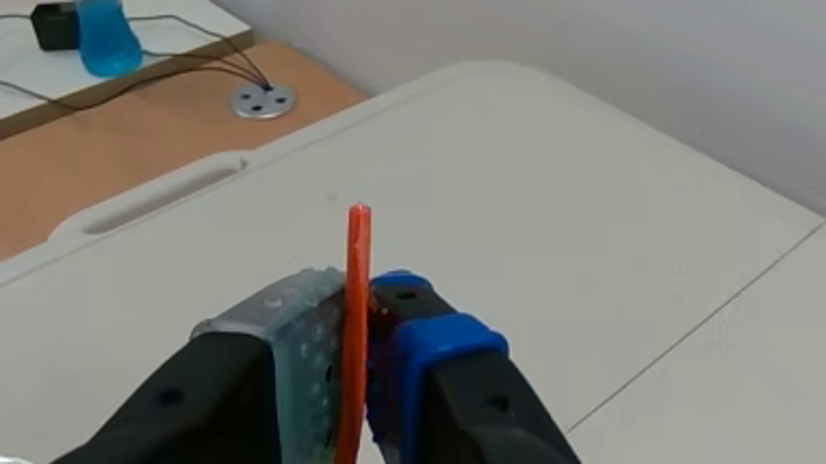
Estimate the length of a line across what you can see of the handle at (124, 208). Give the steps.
Real size ≈ 12.8 cm
Edge pixels: (50, 241), (246, 154)
Size in the image = √((246 - 50)² + (241 - 154)²) = 214 px
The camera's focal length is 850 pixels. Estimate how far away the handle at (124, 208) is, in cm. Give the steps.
Distance from the camera = focal length × real size / size in the image = 850 × 12.8 / 214 = 50.8 cm
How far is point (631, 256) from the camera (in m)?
0.468
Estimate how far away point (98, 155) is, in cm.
89.2
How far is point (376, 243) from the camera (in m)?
0.468
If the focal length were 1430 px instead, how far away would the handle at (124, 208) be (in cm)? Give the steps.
Distance from the camera = focal length × real size / size in the image = 1430 × 12.8 / 214 = 85.5 cm
